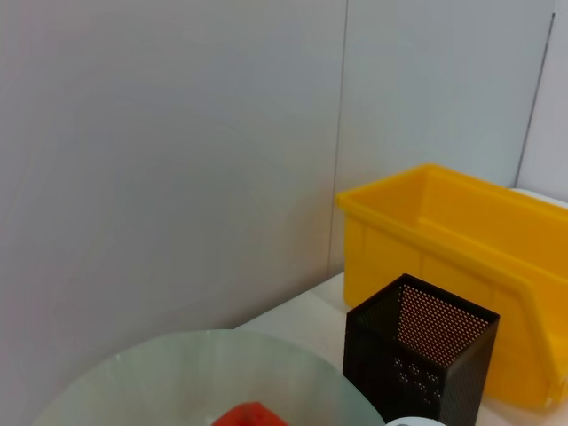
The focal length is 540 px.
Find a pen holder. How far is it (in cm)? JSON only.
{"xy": [417, 355], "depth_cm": 31.5}
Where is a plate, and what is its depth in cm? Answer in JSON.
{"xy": [177, 382], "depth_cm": 39.8}
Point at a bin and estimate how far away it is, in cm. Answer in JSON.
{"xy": [461, 266], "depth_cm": 40.9}
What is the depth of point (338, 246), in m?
0.60
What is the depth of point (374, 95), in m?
0.55
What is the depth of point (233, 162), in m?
0.45
